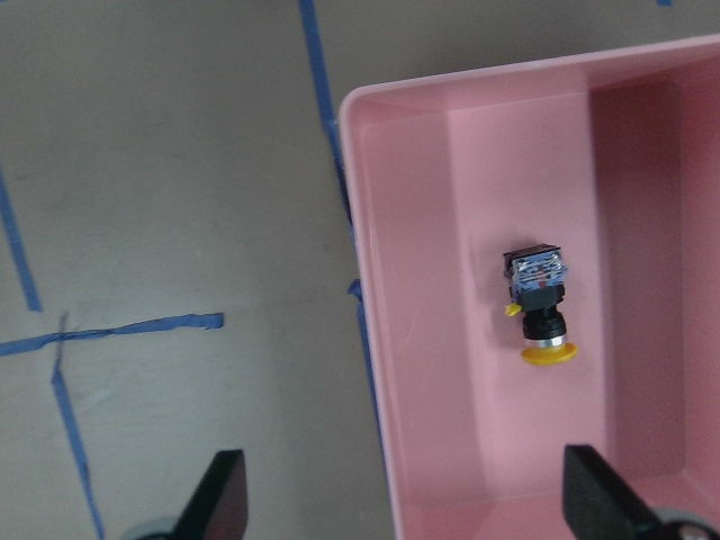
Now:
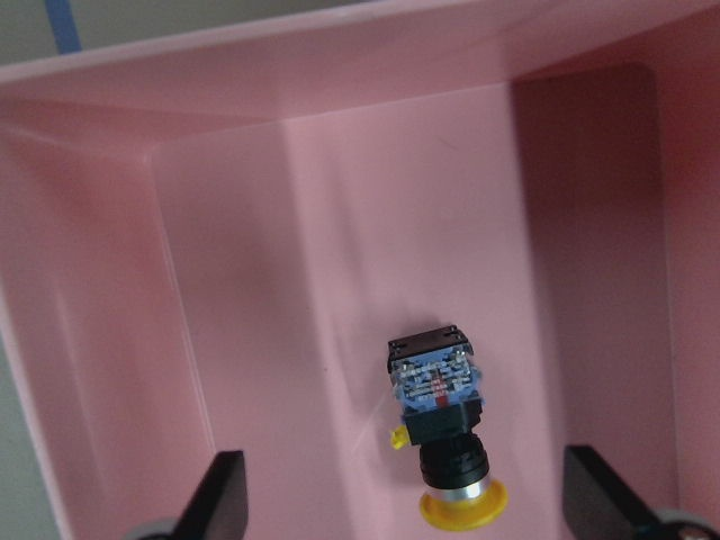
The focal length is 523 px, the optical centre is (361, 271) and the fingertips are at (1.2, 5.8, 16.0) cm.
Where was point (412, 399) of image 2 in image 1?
[524, 283]
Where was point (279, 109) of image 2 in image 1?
[445, 105]
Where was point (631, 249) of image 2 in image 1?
[659, 199]
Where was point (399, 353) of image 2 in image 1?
[516, 256]
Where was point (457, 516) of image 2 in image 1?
[546, 356]
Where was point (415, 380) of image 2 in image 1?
[527, 271]
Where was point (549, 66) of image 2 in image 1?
[614, 83]
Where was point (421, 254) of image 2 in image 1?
[527, 198]
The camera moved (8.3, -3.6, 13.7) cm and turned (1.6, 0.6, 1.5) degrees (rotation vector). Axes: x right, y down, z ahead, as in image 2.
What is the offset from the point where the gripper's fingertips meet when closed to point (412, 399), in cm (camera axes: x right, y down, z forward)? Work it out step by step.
In image 1: (524, 283)
Lens distortion: small
Corrected for the turn = (524, 283) rotated by (-1.6, -0.6, -1.5) degrees = (519, 293)
Parallax in x = 519 - 412 = 107 px
Pixels from centre = 519 - 361 = 158 px
Depth = (focal length * move right - pixels from centre * move ahead) / parallax = (523 * 8.3 - 158 * 13.7) / 107 = (4340.9 - 2164.6) / 107 = 2176.3 / 107 = 20.3 cm
Right of the camera = (x - centre x) * depth / focal length = (412 - 361) * 20.3 / 523 = 2.0 cm
Down from the camera = (y - centre y) * depth / focal length = (399 - 271) * 20.3 / 523 = 5.0 cm
Offset = (right, down, depth) - fingertips = (2.0, 5.0, 20.3) - (1.2, 5.8, 16.0) = (0.8, -0.8, 4.3) cm
Would closing now pinch that exact spot? no
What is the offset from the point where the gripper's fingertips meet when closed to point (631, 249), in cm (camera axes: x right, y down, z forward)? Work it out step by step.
In image 1: (659, 199)
Lens distortion: small
Corrected for the turn = (659, 199) rotated by (-1.6, -0.6, -1.5) degrees = (649, 207)
Parallax in y = 207 - 249 = -42 px
Pixels from centre = 207 - 271 = -64 px
Depth = (focal length * move down - pixels from centre * move ahead) / parallax = (523 * (-3.6) - (-64) * 13.7) / (-42) = (-1882.8 - (-876.8)) / (-42) = -1006 / (-42) = 24.0 cm
Right of the camera = (x - centre x) * depth / focal length = (631 - 361) * 24.0 / 523 = 12.4 cm
Down from the camera = (y - centre y) * depth / focal length = (249 - 271) * 24.0 / 523 = -1.0 cm
Offset = (right, down, depth) - fingertips = (12.4, -1.0, 24.0) - (1.2, 5.8, 16.0) = (11.2, -6.8, 8.0) cm
Would closing now pinch that exact spot? no
